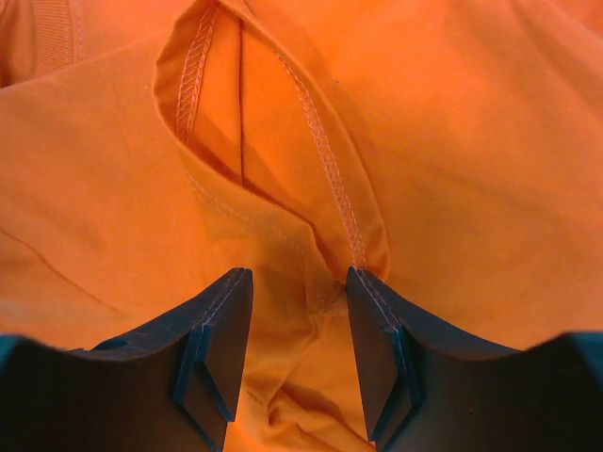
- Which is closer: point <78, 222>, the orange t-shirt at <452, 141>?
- The orange t-shirt at <452, 141>.
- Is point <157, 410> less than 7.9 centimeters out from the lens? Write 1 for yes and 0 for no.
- 1
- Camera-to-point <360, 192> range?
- 15.6 centimeters.
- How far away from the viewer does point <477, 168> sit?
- 14.9 centimeters.
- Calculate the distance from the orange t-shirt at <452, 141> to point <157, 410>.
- 13.8 centimeters.
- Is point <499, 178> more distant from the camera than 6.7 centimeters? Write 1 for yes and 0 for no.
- 1
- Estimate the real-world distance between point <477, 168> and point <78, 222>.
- 18.6 centimeters.
